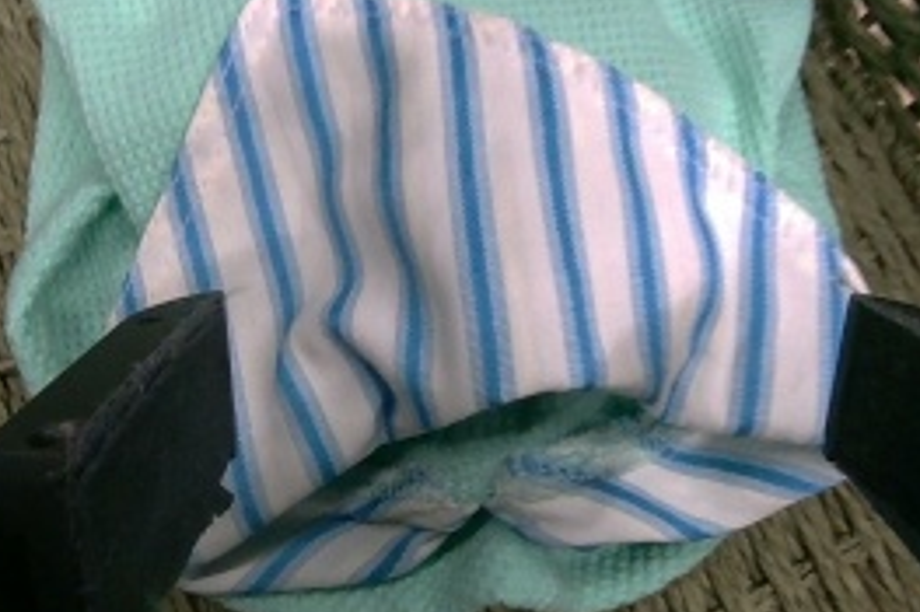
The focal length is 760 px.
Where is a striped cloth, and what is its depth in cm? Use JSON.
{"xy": [477, 236], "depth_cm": 12.4}
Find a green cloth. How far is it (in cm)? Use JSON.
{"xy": [704, 36], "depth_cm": 15.4}
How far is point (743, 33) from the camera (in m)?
0.151
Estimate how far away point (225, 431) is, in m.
0.093
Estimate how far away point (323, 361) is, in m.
0.129
